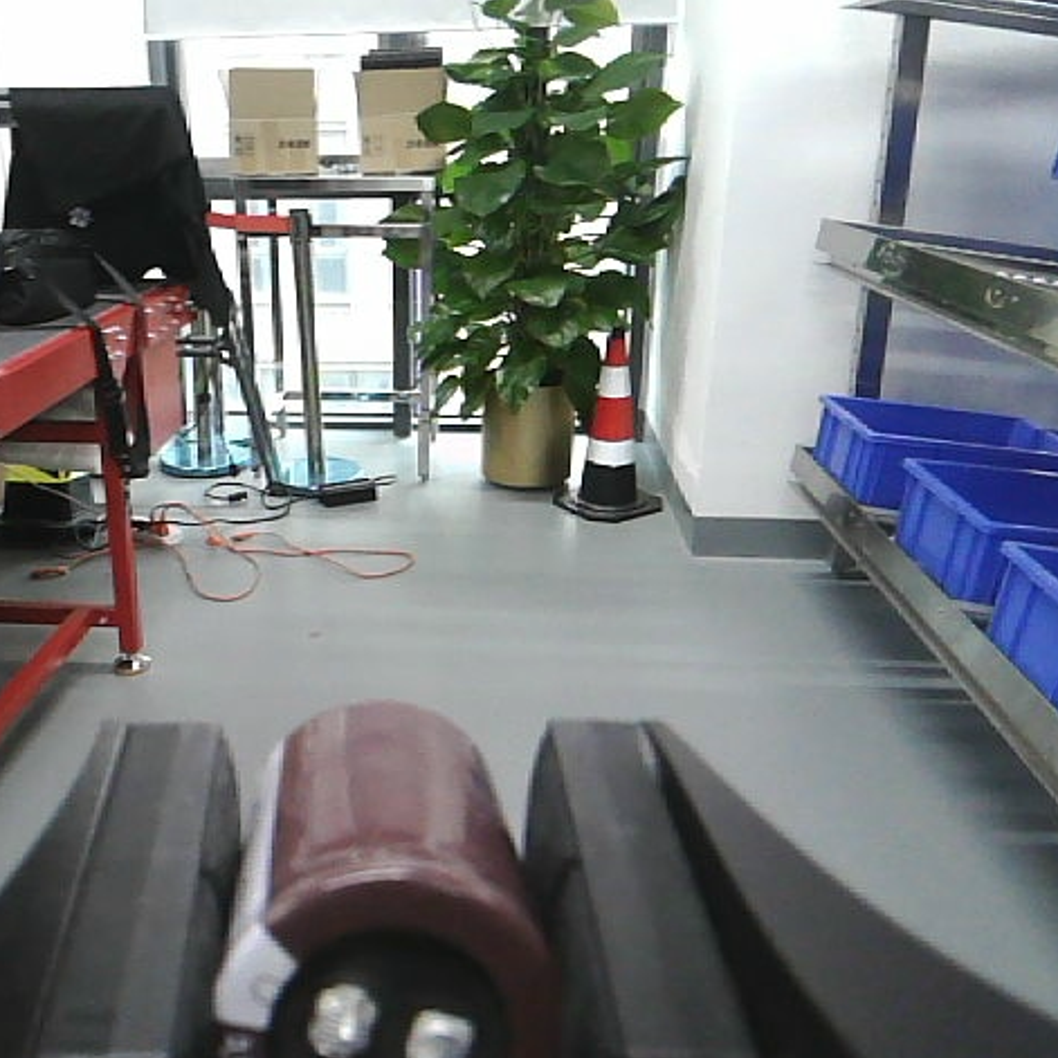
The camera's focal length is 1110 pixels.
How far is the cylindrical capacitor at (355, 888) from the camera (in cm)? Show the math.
Real size ~ 2.3 cm
Edge pixels: (239, 888), (526, 888)
Size in the image = 526 - 239 = 287 px
Distance = focal length * real size / size in the image = 1110 * 2.3 / 287 = 8.9 cm
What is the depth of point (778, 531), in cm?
277.0
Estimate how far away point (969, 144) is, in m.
2.459
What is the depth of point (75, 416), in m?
2.256
